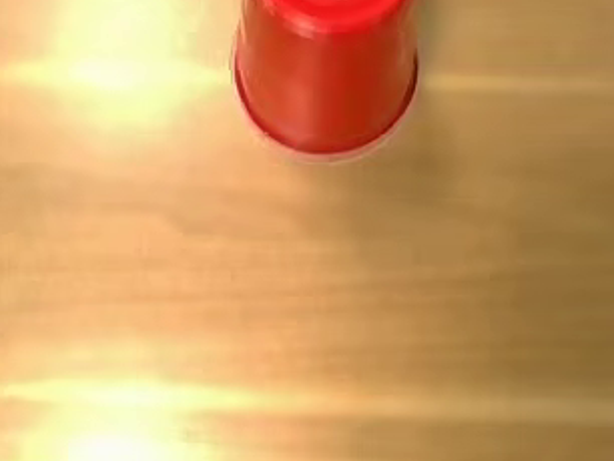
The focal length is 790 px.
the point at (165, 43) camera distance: 15.9 in
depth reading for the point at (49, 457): 14.5 in
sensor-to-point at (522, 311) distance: 15.1 in
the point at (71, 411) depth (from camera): 14.7 in
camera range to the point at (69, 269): 15.2 in
